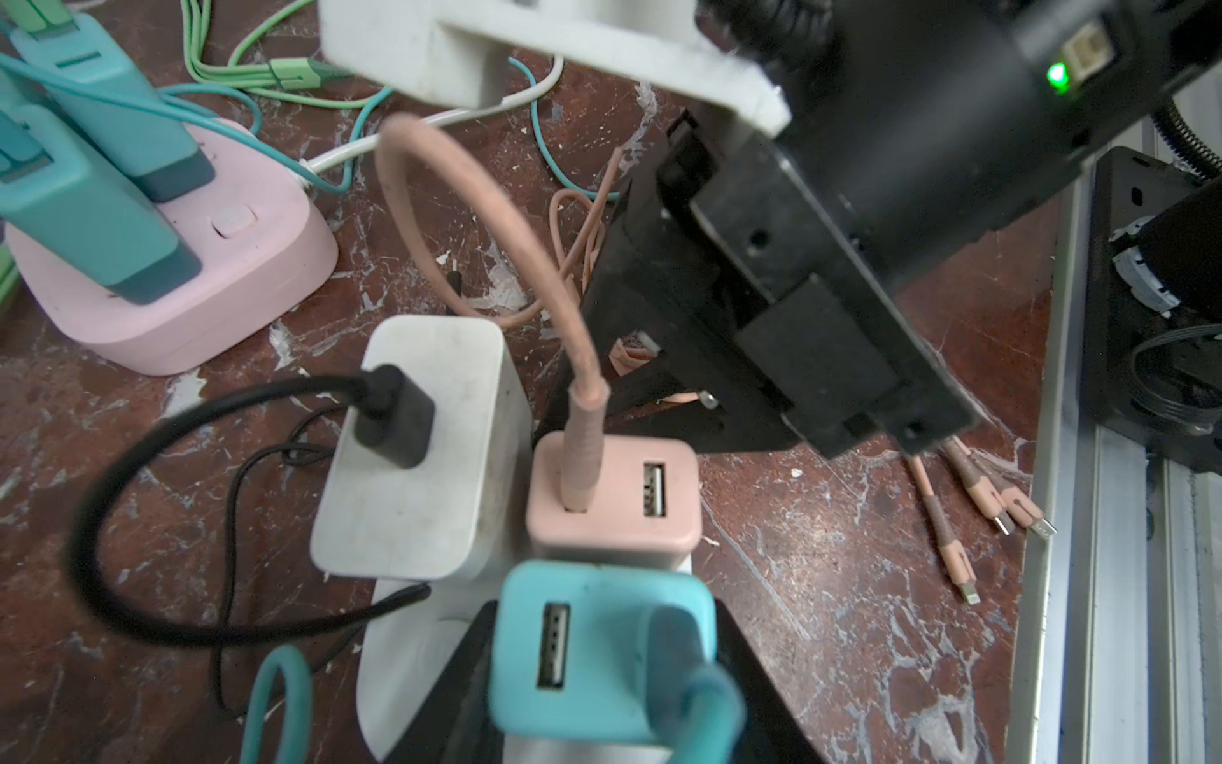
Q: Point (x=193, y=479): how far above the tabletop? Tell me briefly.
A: It's 0.0cm up.
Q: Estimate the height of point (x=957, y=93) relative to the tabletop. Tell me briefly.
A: Its height is 13.6cm.
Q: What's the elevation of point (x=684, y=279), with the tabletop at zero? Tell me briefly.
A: It's 10.9cm up.
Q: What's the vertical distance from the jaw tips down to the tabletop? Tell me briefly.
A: I'd estimate 7.1cm.
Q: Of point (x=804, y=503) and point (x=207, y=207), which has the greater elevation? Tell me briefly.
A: Point (x=207, y=207) is higher.
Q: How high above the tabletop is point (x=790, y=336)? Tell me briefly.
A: It's 11.9cm up.
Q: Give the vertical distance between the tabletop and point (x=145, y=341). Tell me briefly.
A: It's 2.5cm up.
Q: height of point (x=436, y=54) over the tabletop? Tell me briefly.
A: It's 12.6cm up.
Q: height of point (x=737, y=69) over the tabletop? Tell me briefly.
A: It's 13.4cm up.
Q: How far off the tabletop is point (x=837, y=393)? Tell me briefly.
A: Its height is 11.1cm.
